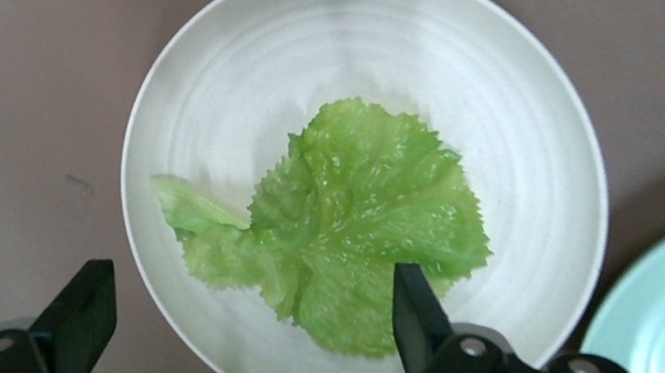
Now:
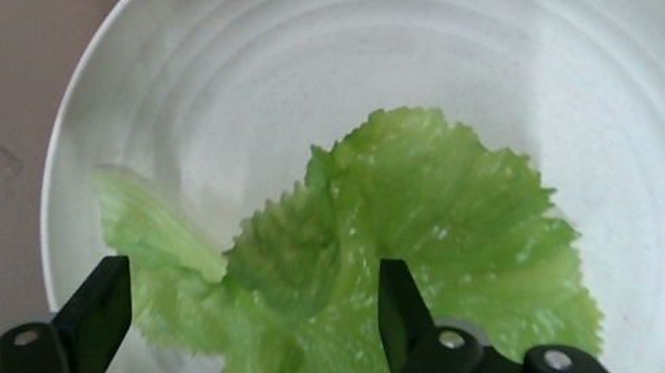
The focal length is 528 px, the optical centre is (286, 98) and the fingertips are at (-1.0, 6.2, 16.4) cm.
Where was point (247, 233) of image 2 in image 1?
[259, 192]
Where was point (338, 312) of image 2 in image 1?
[326, 236]
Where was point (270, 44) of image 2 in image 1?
[251, 74]
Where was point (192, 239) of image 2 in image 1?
[224, 211]
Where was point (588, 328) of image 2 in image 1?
[471, 209]
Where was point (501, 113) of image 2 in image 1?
[401, 91]
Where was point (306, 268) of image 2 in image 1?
[298, 207]
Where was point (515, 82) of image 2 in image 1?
[405, 71]
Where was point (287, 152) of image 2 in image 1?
[274, 141]
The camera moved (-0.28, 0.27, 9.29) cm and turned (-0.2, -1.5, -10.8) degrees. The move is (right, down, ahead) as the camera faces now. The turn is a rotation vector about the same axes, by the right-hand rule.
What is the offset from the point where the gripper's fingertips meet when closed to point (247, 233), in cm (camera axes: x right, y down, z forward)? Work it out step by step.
In image 1: (259, 192)
Lens distortion: small
Corrected for the turn = (259, 192) rotated by (0.2, 1.5, 10.8) degrees = (256, 185)
Parallax in y = 185 − 233 = -48 px
Pixels from centre = 185 − 98 = 87 px
Depth = (focal length × move down − pixels from centre × move ahead) / parallax = (528 × 0.27 − 87 × 9.29) / (-48) = (142.56 − 808.23) / (-48) = -665.67 / (-48) = 13.9 cm
Right of the camera = (x − centre x) × depth / focal length = (247 − 286) × 13.9 / 528 = -1.0 cm
Down from the camera = (y − centre y) × depth / focal length = (233 − 98) × 13.9 / 528 = 3.6 cm
From the fingertips = (right, down, depth) − fingertips = (-1.0, 3.6, 13.9) − (-1.0, 6.2, 16.4) = (0.0, -2.6, -2.5) cm
Between the fingers? no
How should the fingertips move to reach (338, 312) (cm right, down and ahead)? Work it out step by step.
In image 1: (326, 236)
Lens distortion: small
Corrected for the turn = (326, 236) rotated by (0.2, 1.5, 10.8) degrees = (313, 241)
Parallax in y = 241 − 312 = -71 px
Pixels from centre = 241 − 98 = 143 px
Depth = (focal length × move down − pixels from centre × move ahead) / parallax = (528 × 0.27 − 143 × 9.29) / (-71) = (142.56 − 1328.47) / (-71) = -1185.91 / (-71) = 16.7 cm
Right of the camera = (x − centre x) × depth / focal length = (338 − 286) × 16.7 / 528 = 1.6 cm
Down from the camera = (y − centre y) × depth / focal length = (312 − 98) × 16.7 / 528 = 6.8 cm
From the fingertips = (right, down, depth) − fingertips = (1.6, 6.8, 16.7) − (-1.0, 6.2, 16.4) = (2.6, 0.6, 0.3) cm
Between the fingers? maybe
